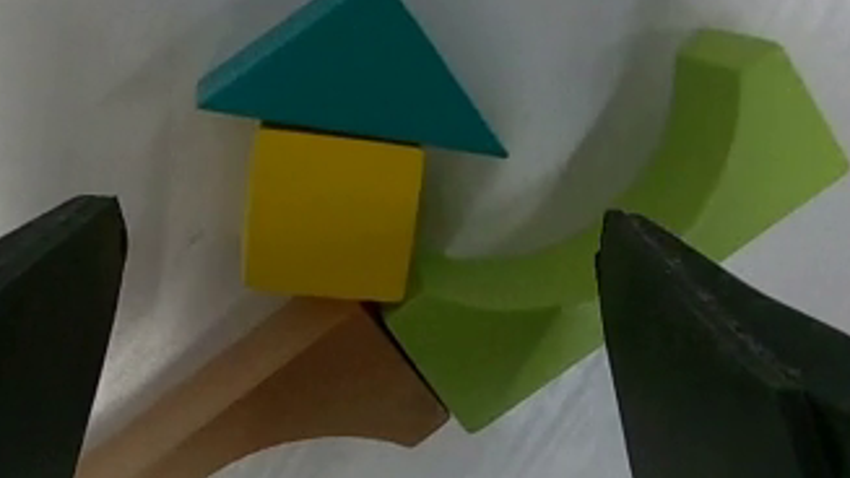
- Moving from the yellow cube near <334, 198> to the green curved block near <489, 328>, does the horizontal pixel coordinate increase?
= yes
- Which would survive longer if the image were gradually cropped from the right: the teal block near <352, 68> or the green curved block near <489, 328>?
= the teal block
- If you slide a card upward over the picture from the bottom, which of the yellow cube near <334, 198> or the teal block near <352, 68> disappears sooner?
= the yellow cube
